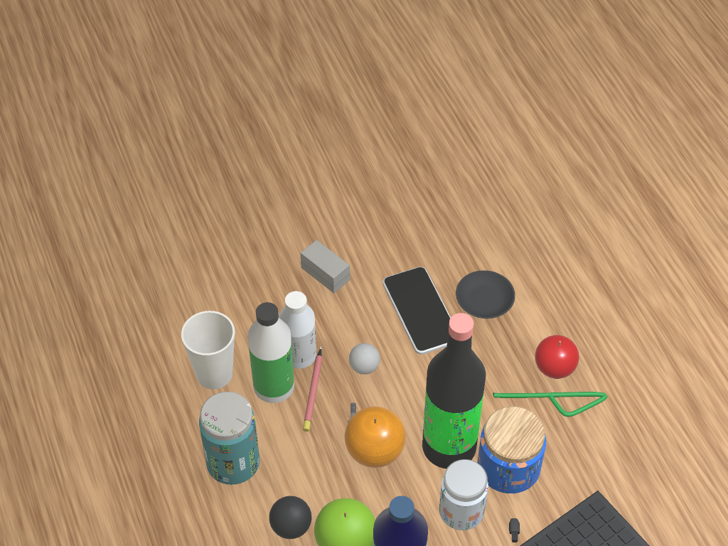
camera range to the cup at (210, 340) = 6.7 feet.
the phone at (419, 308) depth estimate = 6.9 feet.
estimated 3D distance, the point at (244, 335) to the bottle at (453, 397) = 1.3 feet.
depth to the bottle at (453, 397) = 6.0 feet.
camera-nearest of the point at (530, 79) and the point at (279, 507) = The point at (279, 507).
